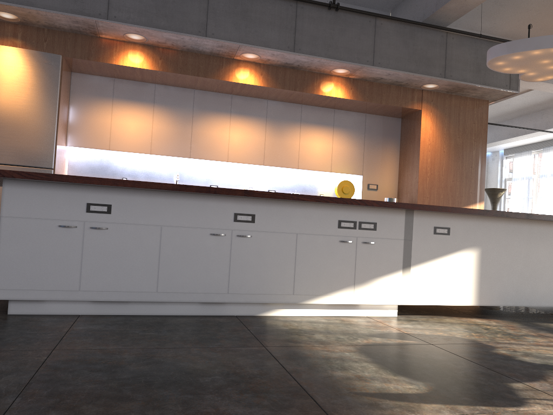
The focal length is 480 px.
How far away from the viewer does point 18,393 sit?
1.80m

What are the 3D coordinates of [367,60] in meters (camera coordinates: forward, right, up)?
(5.76, 0.85, 1.90)

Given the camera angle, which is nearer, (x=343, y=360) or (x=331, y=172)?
(x=343, y=360)

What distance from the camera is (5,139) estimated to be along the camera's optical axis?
4.99 metres

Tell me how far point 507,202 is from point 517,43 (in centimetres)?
1294

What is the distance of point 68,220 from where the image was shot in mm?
3297

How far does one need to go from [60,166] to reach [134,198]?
2615 mm

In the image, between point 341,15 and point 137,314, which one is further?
point 341,15

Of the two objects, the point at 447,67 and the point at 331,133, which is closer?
the point at 447,67

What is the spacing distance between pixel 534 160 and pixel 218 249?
48.7 ft

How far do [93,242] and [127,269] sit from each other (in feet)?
0.98

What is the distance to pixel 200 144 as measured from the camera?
6.19m

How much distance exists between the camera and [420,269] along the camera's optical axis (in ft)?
13.5

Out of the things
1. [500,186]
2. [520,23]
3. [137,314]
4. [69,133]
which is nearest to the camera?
[137,314]

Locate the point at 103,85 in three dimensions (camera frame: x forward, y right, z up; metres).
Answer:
(5.85, -2.37, 1.62)

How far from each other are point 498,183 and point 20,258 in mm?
16464

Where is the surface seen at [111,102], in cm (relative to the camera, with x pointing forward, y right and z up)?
(588, -228, 142)

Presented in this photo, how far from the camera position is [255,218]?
145 inches

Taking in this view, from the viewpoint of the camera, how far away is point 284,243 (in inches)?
148

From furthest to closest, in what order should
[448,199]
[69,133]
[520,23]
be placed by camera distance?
1. [520,23]
2. [448,199]
3. [69,133]

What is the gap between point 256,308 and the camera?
3.74 metres

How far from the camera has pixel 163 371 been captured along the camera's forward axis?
218 cm

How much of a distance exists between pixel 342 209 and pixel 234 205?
880mm
